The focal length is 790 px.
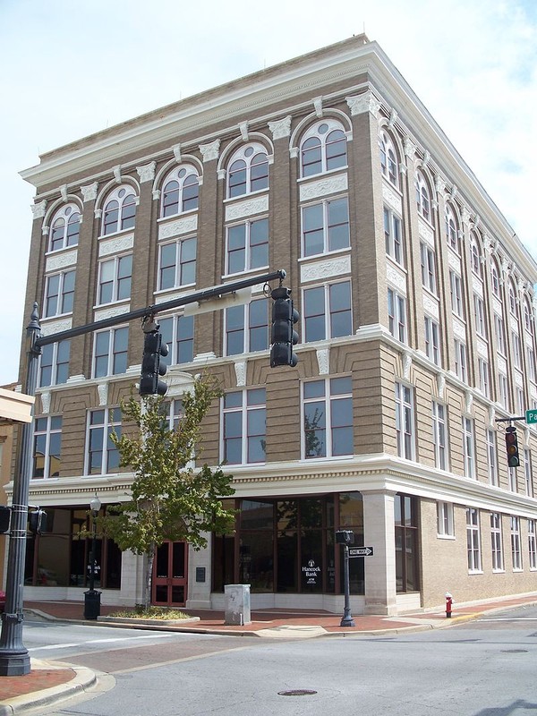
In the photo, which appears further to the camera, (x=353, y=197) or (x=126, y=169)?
(x=126, y=169)

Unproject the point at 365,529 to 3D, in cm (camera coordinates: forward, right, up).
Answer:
(2684, 330, -582)

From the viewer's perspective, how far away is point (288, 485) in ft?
93.9

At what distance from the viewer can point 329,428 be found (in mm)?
28531

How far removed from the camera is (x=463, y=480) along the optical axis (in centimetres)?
3322

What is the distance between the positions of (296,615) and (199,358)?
35.8 feet

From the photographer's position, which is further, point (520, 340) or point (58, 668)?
point (520, 340)

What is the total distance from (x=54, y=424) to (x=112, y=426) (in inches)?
146

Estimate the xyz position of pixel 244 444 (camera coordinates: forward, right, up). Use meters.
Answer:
(30.39, -0.91, -3.32)

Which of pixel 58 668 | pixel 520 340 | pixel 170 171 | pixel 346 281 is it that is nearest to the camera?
pixel 58 668

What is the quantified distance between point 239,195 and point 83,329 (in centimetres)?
1941

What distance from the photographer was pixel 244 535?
29906 mm

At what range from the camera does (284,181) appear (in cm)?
3238

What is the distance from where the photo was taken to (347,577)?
77.5 ft

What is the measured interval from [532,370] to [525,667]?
129 ft

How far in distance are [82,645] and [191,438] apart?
953cm

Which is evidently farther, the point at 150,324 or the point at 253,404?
the point at 253,404

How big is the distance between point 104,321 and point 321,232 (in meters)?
17.0

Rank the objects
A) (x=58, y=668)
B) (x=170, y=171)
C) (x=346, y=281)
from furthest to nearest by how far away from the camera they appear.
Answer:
1. (x=170, y=171)
2. (x=346, y=281)
3. (x=58, y=668)

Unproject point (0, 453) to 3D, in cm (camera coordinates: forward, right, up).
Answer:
(4097, -1389, -494)

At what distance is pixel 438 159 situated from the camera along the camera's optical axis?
124 feet

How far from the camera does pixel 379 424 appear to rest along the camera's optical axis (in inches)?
1078

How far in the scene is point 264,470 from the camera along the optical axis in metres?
29.1
